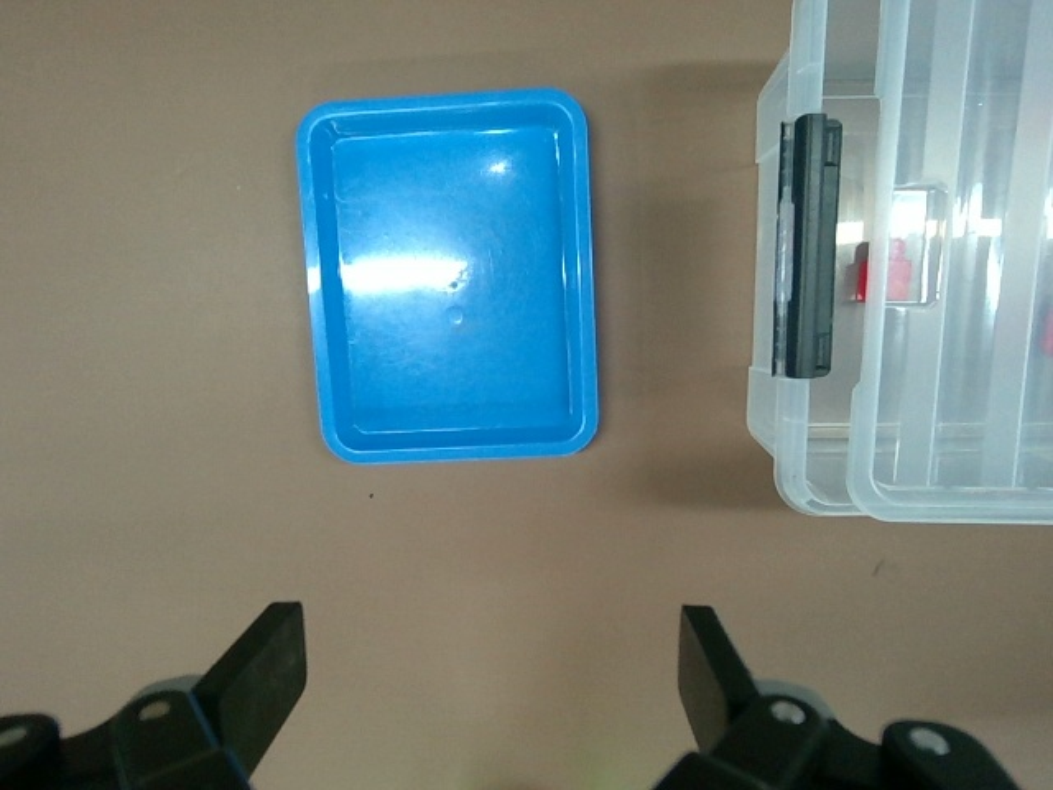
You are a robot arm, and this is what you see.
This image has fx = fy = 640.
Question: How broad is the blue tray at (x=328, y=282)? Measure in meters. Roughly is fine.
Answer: 0.27m

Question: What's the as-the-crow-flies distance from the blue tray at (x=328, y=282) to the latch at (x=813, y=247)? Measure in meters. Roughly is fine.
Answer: 0.42m

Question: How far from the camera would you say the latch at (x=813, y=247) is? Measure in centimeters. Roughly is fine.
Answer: 44cm

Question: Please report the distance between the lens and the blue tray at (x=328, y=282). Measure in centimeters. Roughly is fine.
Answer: 61cm

